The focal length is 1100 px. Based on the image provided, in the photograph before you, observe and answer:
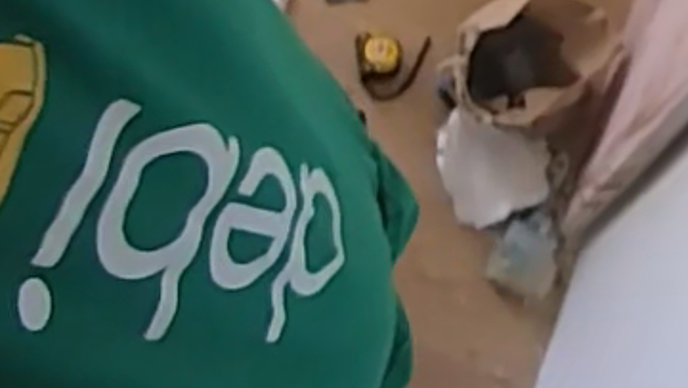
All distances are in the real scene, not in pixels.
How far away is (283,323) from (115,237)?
0.118 metres

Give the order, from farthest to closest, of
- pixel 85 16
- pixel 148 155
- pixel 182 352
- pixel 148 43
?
pixel 182 352 > pixel 148 155 > pixel 148 43 > pixel 85 16

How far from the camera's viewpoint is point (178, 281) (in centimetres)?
32.6

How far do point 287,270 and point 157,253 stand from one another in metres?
0.086

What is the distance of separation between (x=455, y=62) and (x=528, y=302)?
0.340 metres

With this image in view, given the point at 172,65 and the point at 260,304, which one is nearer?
the point at 172,65

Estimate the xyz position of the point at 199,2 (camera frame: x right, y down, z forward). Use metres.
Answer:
(-0.038, -0.050, 0.284)

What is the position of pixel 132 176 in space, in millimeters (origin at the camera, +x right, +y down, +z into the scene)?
(-54, -4, 283)

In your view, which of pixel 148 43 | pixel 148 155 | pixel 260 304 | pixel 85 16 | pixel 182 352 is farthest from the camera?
pixel 260 304

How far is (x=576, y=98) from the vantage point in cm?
148.1

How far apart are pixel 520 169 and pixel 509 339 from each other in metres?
0.243

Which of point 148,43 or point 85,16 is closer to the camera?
point 85,16

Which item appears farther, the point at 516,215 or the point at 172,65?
the point at 516,215

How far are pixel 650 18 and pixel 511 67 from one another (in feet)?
0.918

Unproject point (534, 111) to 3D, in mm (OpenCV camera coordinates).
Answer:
(259, -112, 1493)

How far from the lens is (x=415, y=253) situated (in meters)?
1.548

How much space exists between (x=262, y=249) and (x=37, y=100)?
143 mm

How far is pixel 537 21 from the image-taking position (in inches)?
61.46

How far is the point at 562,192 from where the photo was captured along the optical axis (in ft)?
5.158

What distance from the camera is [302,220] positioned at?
0.388 m

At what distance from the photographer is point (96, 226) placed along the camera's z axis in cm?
27.9

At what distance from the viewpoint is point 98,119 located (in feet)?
0.850

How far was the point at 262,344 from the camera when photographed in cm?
38.5
